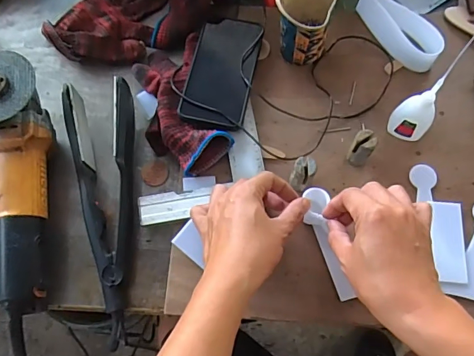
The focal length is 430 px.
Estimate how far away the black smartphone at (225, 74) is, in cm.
55.1
